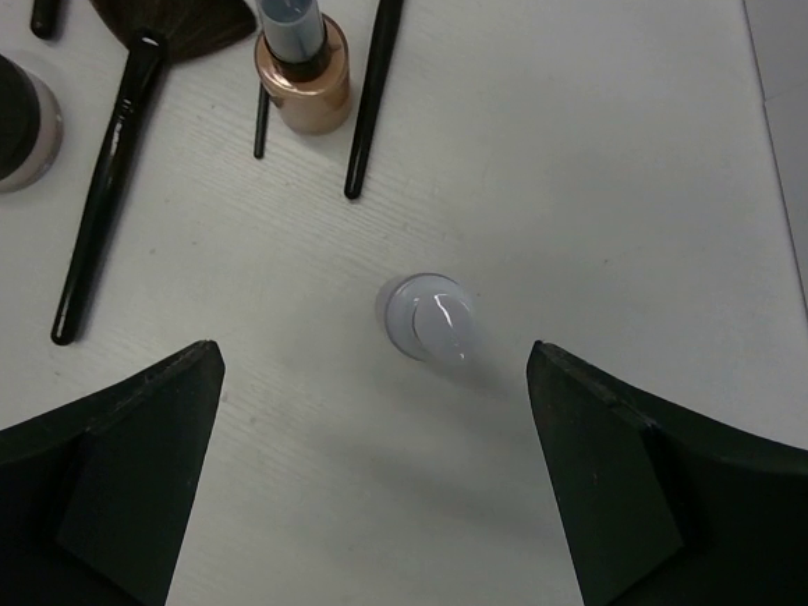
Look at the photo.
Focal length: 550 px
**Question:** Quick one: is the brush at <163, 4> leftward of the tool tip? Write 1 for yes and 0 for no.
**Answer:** 1

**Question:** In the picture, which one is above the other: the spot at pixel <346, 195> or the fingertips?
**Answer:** The spot at pixel <346, 195> appears above the fingertips in the picture.

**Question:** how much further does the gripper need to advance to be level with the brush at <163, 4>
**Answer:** About 0.174 m along the axis.

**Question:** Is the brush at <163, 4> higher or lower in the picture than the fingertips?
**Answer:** In the picture, the brush at <163, 4> appears higher than the fingertips.

